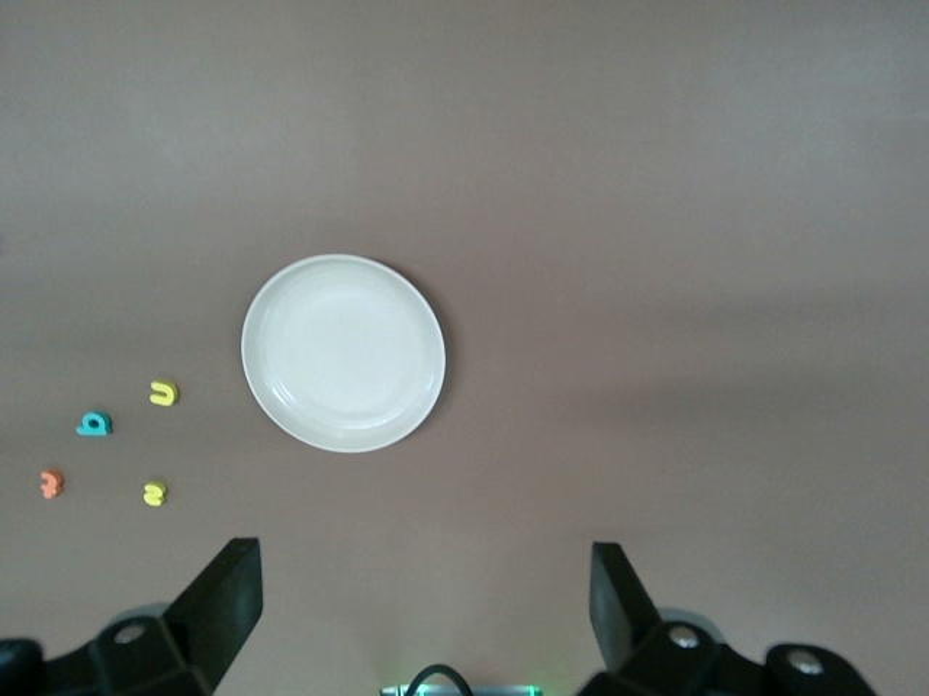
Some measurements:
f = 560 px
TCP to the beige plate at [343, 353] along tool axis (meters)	0.404
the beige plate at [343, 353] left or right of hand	left
